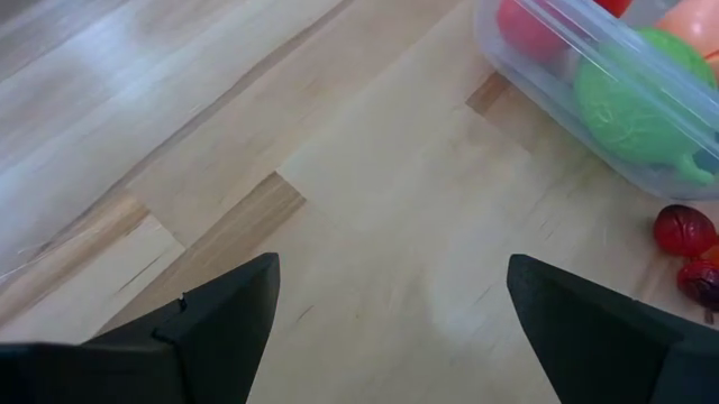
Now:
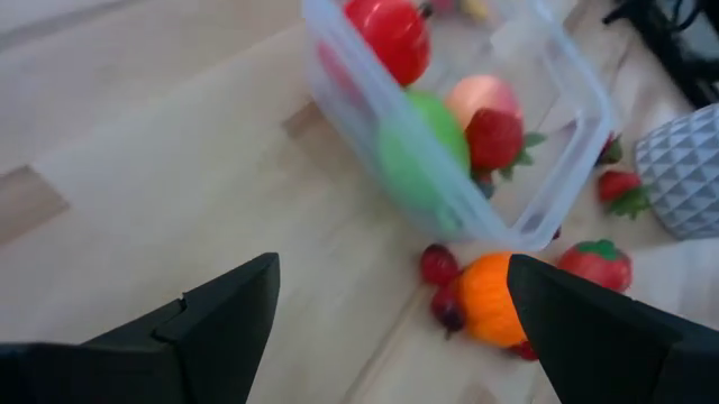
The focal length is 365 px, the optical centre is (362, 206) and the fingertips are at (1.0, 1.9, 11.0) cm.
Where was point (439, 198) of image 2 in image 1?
[683, 141]
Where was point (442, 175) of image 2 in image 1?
[688, 104]
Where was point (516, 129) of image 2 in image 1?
out of view
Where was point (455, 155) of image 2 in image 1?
[705, 80]
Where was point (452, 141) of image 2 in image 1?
[695, 66]
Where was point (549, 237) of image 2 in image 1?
out of view
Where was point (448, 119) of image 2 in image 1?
[677, 46]
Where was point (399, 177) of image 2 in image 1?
[612, 133]
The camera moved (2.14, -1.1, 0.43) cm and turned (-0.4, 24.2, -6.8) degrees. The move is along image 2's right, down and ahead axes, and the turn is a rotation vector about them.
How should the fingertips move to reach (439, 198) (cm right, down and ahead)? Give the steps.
In image 1: (683, 141)
Lens distortion: small, but the shift is too small to rely on once the turn is undone
Estimated depth ≈ 17.5 cm
Right of the camera = (x − centre x) × depth ÷ focal length = (439 − 362) × 17.5 ÷ 365 = 3.7 cm
Down from the camera = (y − centre y) × depth ÷ focal length = (198 − 206) × 17.5 ÷ 365 = -0.4 cm
From the fingertips = (right, down, depth) − fingertips = (3.7, -0.4, 17.5) − (1.0, 1.9, 11.0) = (2.7, -2.3, 6.5) cm
Between the fingers? no
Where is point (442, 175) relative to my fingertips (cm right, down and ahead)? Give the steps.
In image 1: (688, 104)
Lens distortion: too large to triangulate
Estimated depth ≈ 15.9 cm
Right of the camera = (x − centre x) × depth ÷ focal length = (442 − 362) × 15.9 ÷ 365 = 3.5 cm
Down from the camera = (y − centre y) × depth ÷ focal length = (175 − 206) × 15.9 ÷ 365 = -1.4 cm
From the fingertips = (right, down, depth) − fingertips = (3.5, -1.4, 15.9) − (1.0, 1.9, 11.0) = (2.5, -3.3, 4.9) cm
Between the fingers? no
